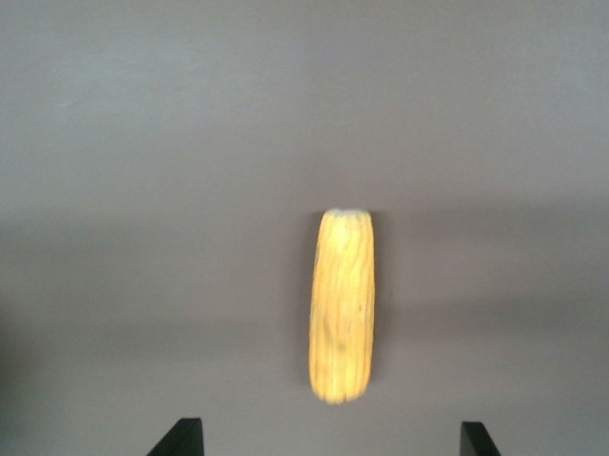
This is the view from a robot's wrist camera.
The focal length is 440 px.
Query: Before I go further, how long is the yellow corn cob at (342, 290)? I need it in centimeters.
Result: Around 15.2 centimeters.
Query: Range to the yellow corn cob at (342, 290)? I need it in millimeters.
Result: Around 319 millimeters.
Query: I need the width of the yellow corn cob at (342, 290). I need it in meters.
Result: Around 0.047 meters.
